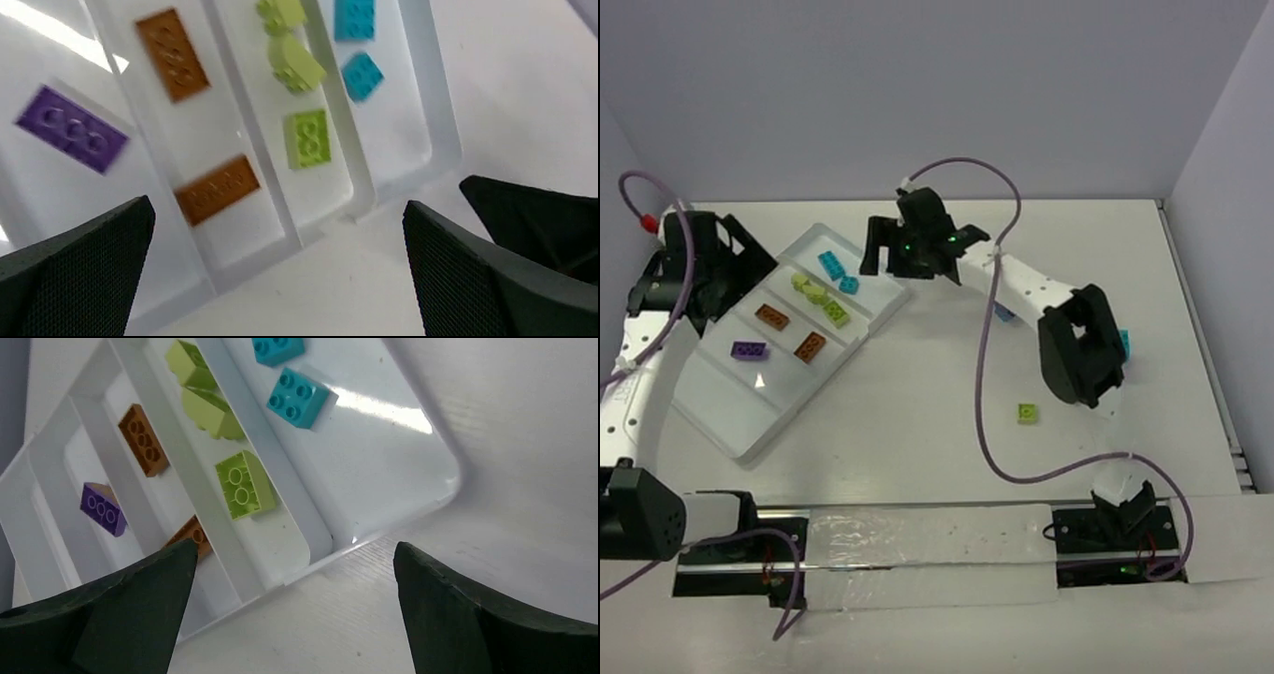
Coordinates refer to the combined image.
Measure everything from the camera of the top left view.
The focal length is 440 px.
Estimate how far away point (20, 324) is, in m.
0.08
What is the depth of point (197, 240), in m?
0.36
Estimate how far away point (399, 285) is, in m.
0.46
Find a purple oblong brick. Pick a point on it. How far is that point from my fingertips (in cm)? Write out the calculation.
Where the fingertips would meet: pixel (276, 206), depth ≈ 14.9 cm
Purple oblong brick: pixel (71, 130), depth ≈ 29.0 cm
Forward = object depth − fingertip depth = 29.0 − 14.9 = 14.1 cm
Right of the fingertips ≈ -14.3 cm
Down from the fingertips ≈ -3.3 cm
Distance = √(forward² + right² + down²) = √(14.1² + (-14.3)² + (-3.3)²) = 20.4 cm
